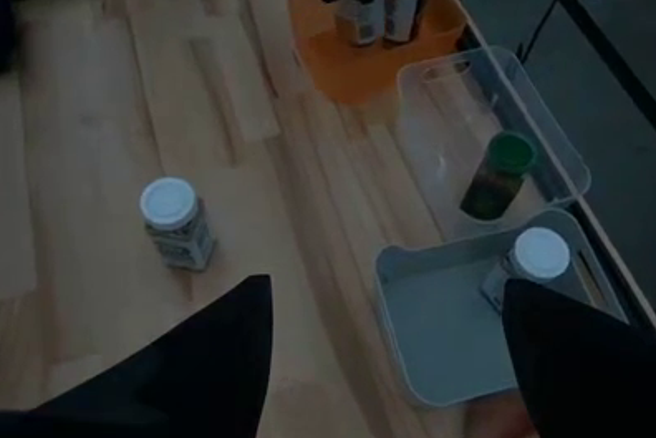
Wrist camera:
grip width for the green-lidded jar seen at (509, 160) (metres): 0.04
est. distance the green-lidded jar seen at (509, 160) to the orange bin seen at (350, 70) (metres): 0.23
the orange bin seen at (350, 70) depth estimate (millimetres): 625
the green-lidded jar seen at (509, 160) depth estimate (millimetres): 483
